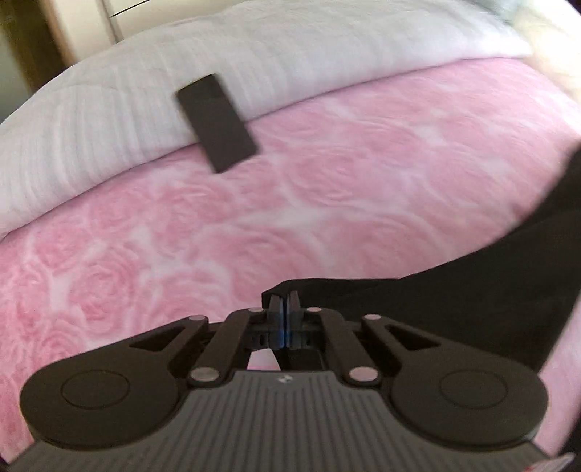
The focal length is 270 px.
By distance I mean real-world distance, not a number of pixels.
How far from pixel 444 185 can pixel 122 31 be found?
188.3 cm

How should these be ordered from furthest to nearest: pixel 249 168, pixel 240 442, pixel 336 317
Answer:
pixel 249 168 > pixel 336 317 > pixel 240 442

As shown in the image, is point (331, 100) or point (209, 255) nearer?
point (209, 255)

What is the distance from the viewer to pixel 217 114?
0.373 meters

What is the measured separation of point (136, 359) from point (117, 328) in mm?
267

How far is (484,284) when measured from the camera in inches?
9.35

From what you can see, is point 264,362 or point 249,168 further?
point 249,168

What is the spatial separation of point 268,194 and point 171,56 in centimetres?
32.6

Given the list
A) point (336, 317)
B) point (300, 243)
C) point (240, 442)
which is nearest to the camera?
point (240, 442)

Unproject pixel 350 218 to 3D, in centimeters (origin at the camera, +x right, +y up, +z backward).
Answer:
(6.9, 1.7, -30.6)

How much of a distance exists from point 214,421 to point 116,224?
38.4cm

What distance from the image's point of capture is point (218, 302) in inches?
10.59

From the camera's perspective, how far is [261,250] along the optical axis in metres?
0.296

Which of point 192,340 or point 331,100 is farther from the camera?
point 331,100

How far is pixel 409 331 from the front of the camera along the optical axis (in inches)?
3.27

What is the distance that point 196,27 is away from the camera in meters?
0.421

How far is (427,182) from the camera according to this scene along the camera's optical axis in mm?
325

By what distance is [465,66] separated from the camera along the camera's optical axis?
1.745 feet

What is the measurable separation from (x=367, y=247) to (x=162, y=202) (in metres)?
0.277

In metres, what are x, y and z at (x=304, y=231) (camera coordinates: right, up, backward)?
(0.016, 0.002, -0.304)

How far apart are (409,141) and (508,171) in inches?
7.20

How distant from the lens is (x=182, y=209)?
34.0 centimetres

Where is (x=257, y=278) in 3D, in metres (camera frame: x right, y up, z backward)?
(-0.034, -0.048, -0.280)
